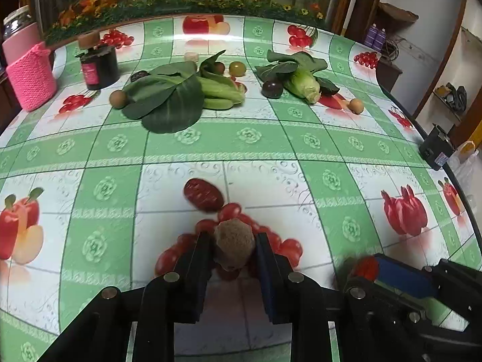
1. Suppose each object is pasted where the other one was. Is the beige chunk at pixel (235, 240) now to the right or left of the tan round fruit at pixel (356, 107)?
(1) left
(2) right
2
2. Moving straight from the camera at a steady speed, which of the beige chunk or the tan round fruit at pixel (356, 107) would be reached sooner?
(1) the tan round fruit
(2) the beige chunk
2
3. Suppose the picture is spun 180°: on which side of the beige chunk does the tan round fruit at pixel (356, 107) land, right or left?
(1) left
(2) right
1
